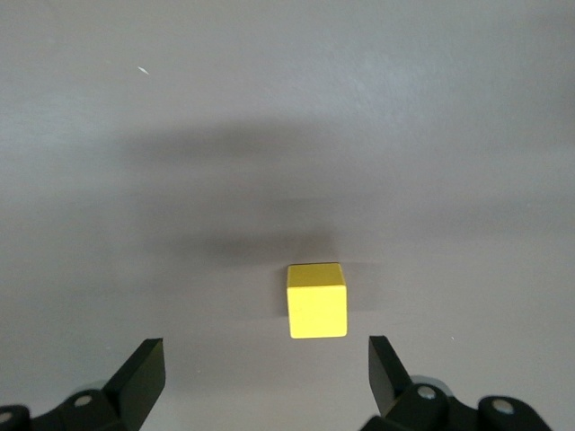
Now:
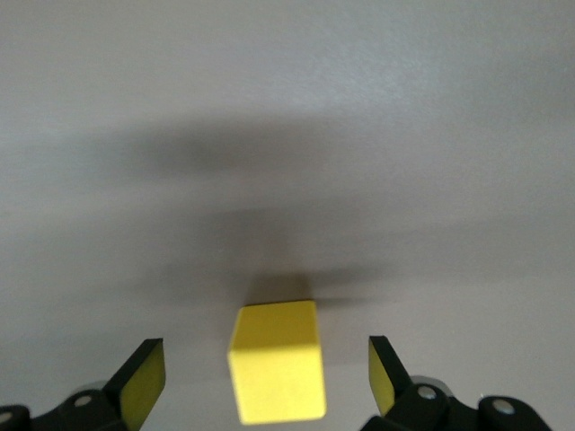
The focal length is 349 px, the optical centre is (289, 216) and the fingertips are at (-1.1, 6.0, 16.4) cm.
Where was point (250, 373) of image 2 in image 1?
[298, 303]
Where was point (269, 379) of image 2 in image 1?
[311, 307]
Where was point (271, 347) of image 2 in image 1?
[314, 286]
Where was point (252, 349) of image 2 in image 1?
[301, 287]
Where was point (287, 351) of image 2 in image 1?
[325, 289]
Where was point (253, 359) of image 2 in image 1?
[302, 293]
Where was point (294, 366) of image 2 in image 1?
[328, 299]
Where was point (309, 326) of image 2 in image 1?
[339, 276]
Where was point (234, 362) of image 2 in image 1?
[289, 295]
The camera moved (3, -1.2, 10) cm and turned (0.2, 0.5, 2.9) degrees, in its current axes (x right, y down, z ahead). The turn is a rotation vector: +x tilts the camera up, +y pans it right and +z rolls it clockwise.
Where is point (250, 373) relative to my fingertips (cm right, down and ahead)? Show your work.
In image 1: (298, 303)
Lens distortion: small
Without the rotation = (298, 303) rotated by (-0.2, -0.5, -2.9) degrees = (299, 304)
Parallax in y = 304 - 373 = -69 px
Pixels from centre = 304 - 216 = 88 px
Depth = (focal length * move down - pixels from centre * move ahead) / parallax = (349 * (-1.2) - 88 * 10) / (-69) = (-418.8 - 880) / (-69) = -1298.8 / (-69) = 18.8 cm
Right of the camera = (x - centre x) * depth / focal length = (250 - 289) * 18.8 / 349 = -2.1 cm
Down from the camera = (y - centre y) * depth / focal length = (373 - 216) * 18.8 / 349 = 8.5 cm
From the fingertips = (right, down, depth) - fingertips = (-2.1, 8.5, 18.8) - (-1.1, 6.0, 16.4) = (-1.0, 2.5, 2.4) cm
Is that point where the fingertips would close? no
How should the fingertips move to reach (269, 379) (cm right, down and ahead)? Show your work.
In image 1: (311, 307)
Lens distortion: small
Without the rotation = (311, 307) rotated by (-0.2, -0.5, -2.9) degrees = (313, 307)
Parallax in y = 307 - 379 = -72 px
Pixels from centre = 307 - 216 = 91 px
Depth = (focal length * move down - pixels from centre * move ahead) / parallax = (349 * (-1.2) - 91 * 10) / (-72) = (-418.8 - 910) / (-72) = -1328.8 / (-72) = 18.5 cm
Right of the camera = (x - centre x) * depth / focal length = (269 - 289) * 18.5 / 349 = -1.1 cm
Down from the camera = (y - centre y) * depth / focal length = (379 - 216) * 18.5 / 349 = 8.6 cm
From the fingertips = (right, down, depth) - fingertips = (-1.1, 8.6, 18.5) - (-1.1, 6.0, 16.4) = (0.0, 2.6, 2.1) cm
Is that point where the fingertips would close? no
